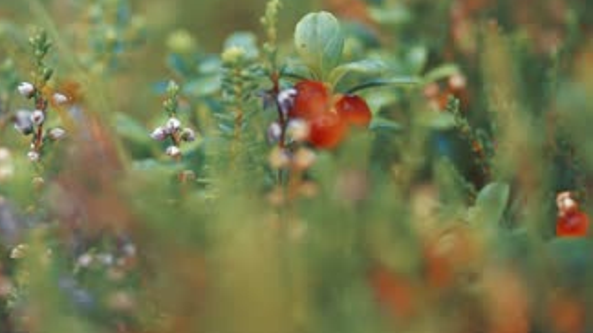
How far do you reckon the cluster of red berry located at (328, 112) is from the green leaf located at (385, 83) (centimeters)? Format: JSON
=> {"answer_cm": 1.8}
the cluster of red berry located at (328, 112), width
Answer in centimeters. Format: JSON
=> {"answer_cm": 1.8}
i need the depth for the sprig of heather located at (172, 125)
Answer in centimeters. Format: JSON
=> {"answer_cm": 33.3}
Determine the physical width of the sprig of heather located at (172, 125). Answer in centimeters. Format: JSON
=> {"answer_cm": 1.0}
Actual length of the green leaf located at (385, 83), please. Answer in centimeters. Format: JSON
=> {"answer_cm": 1.7}
